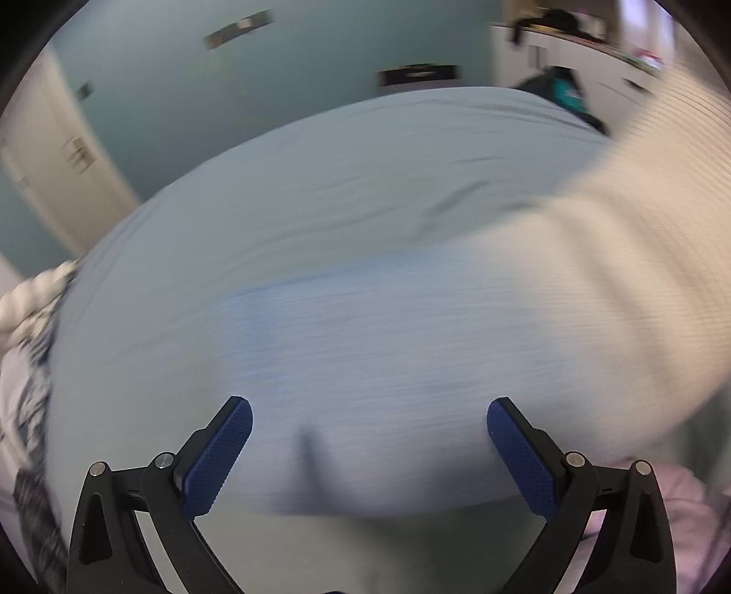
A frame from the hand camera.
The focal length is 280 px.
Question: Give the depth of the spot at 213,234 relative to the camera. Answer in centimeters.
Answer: 38.0cm, roughly.

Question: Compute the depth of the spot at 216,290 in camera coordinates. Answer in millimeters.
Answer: Depth: 308mm.

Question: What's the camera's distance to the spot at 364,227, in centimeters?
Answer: 30.7cm.

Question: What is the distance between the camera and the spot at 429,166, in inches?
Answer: Estimated at 13.8in.

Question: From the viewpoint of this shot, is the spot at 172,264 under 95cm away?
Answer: Yes.

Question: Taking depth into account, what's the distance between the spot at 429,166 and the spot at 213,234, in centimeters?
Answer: 34.2cm

